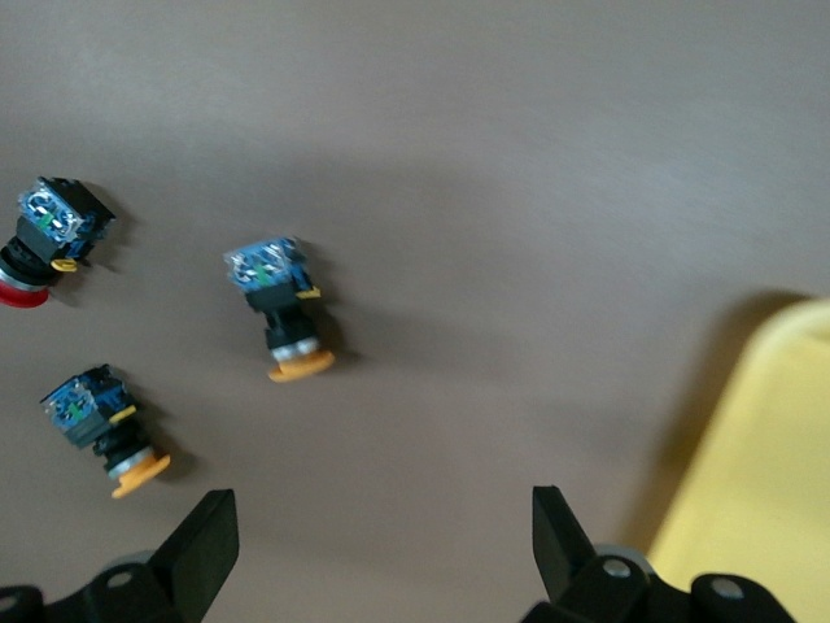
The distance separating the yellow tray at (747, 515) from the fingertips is 261 mm.
